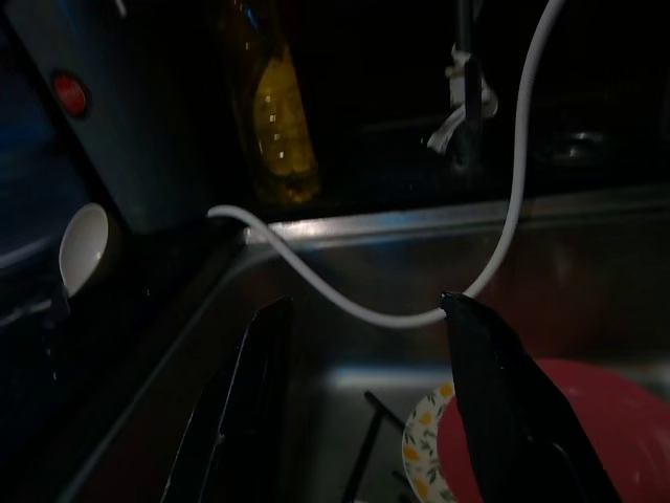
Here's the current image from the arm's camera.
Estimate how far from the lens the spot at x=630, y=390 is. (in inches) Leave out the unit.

16.1

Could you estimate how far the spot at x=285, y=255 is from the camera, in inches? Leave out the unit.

17.4

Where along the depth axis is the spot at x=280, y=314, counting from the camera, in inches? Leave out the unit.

3.7

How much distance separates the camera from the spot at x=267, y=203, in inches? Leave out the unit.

19.4

